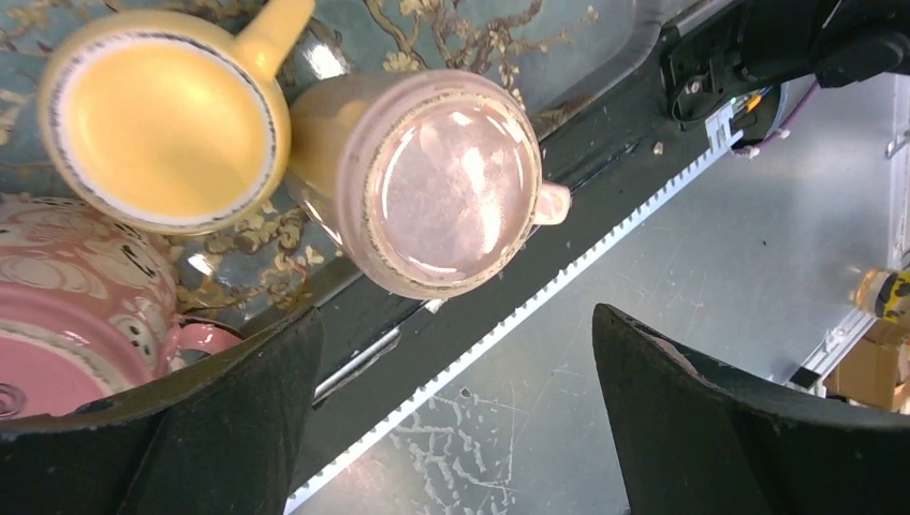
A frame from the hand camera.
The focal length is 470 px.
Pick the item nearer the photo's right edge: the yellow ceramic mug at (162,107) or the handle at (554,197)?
the handle
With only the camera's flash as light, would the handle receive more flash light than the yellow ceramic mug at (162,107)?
no
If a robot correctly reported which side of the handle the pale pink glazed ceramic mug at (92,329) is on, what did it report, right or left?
left
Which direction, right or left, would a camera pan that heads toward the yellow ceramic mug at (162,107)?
left
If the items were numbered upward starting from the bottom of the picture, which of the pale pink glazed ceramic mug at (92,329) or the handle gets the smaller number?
the pale pink glazed ceramic mug
